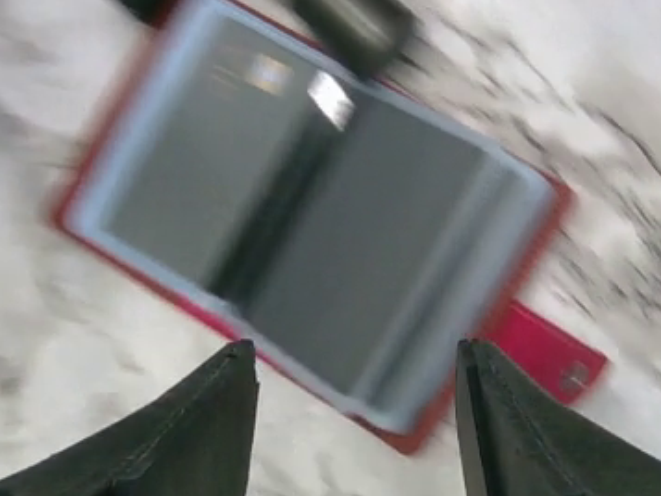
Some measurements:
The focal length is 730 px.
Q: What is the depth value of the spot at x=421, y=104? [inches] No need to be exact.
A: 10in.
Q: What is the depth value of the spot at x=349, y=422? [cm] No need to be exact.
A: 25cm.
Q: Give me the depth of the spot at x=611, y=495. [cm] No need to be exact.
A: 7cm.
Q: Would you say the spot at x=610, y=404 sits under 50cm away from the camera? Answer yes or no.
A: Yes.
